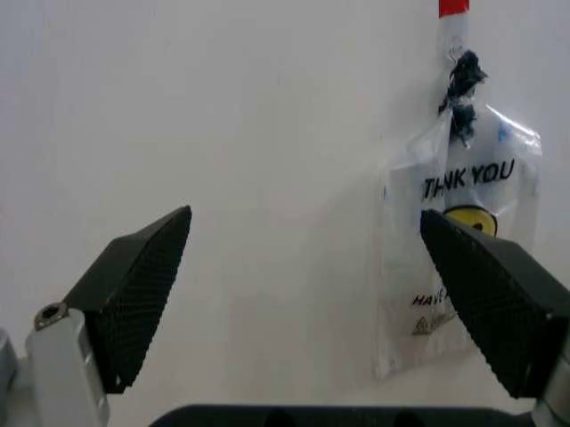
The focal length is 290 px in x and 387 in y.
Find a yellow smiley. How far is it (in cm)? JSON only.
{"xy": [474, 217], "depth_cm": 49.4}
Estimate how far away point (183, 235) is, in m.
0.116
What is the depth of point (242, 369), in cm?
53.0
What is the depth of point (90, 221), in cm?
44.1
